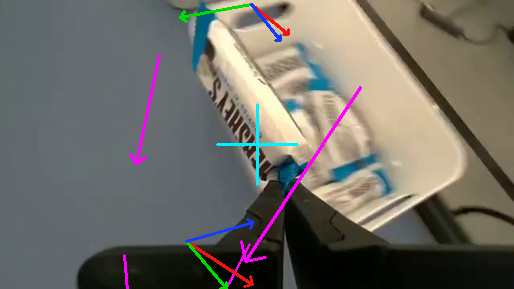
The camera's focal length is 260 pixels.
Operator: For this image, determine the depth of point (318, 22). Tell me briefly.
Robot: From the viewpoint of this photo, point (318, 22) is 9.8 in away.
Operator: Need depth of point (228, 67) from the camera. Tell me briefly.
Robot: From the lens, point (228, 67) is about 5.0 in away.
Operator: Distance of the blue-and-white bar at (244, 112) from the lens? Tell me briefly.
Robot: The z-distance from the camera to the blue-and-white bar at (244, 112) is 4.9 in.
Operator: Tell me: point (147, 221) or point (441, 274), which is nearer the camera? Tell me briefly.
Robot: Looking at point (147, 221) and point (441, 274), what sits nearer the lens is point (441, 274).
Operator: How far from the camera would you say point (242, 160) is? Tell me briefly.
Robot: The depth of point (242, 160) is 9.6 in.
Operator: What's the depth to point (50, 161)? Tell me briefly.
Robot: Looking through the camera, point (50, 161) is about 8.6 in away.
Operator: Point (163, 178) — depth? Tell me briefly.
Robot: Looking through the camera, point (163, 178) is about 9.0 in away.
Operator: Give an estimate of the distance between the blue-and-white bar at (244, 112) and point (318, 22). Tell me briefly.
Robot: distance from the blue-and-white bar at (244, 112) to point (318, 22) is roughly 6.8 in
